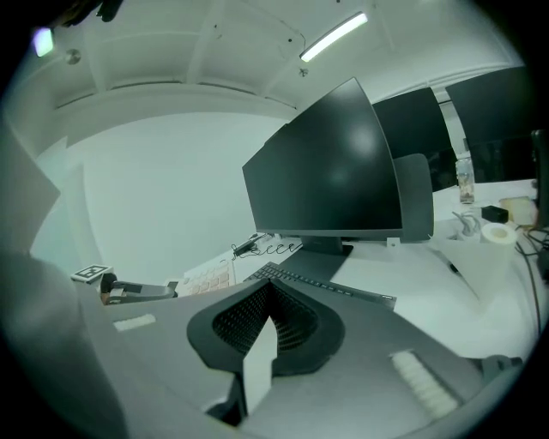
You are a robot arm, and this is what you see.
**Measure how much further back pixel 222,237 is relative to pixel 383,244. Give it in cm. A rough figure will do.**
101 cm

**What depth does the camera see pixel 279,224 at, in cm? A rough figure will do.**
43 cm

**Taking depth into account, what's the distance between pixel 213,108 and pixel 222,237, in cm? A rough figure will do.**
178 cm

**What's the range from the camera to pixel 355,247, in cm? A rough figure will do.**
38 cm

